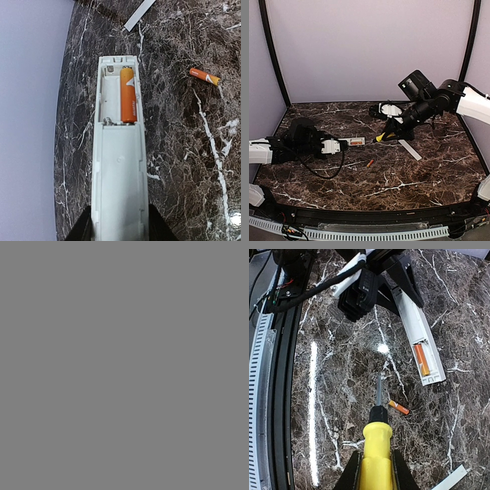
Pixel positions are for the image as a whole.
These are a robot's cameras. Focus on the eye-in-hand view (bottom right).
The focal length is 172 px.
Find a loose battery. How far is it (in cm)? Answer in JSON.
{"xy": [398, 407], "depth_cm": 32.8}
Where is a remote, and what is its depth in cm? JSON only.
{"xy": [419, 329], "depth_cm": 22.1}
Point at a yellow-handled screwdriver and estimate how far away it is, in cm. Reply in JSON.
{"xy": [376, 450], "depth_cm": 8.5}
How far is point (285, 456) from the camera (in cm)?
29.6
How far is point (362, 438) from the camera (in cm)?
31.6
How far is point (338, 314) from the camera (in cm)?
39.1
